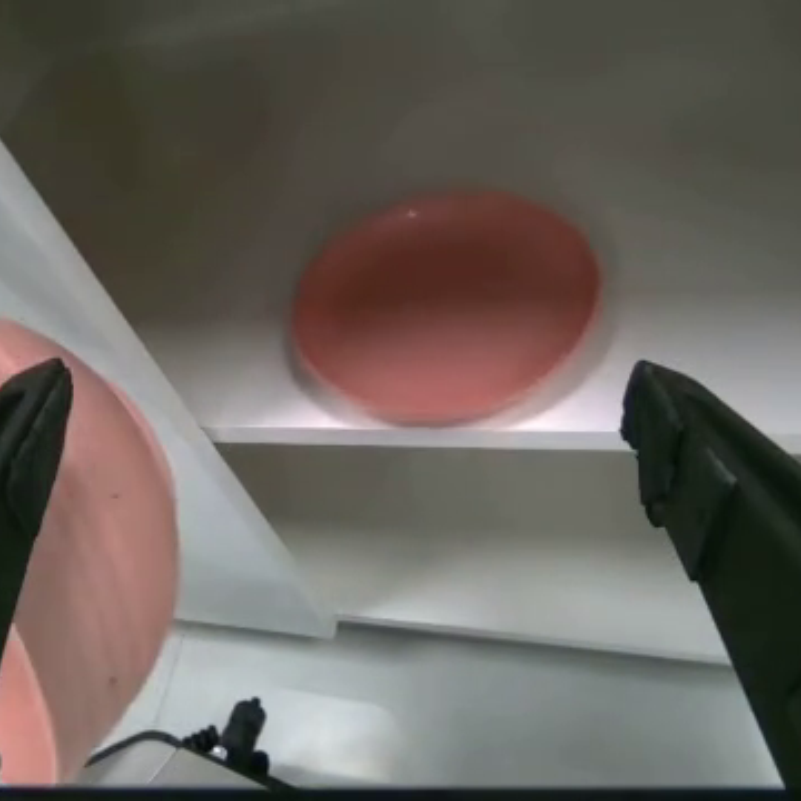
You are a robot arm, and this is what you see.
Teleop here, how wide is the plate so I can set the jaws?
(A) 153 cm (B) 35 cm (C) 17 cm (D) 74 cm
=> (C)
Farther one, the plate or the bowl?
(A) the plate (B) the bowl
=> (A)
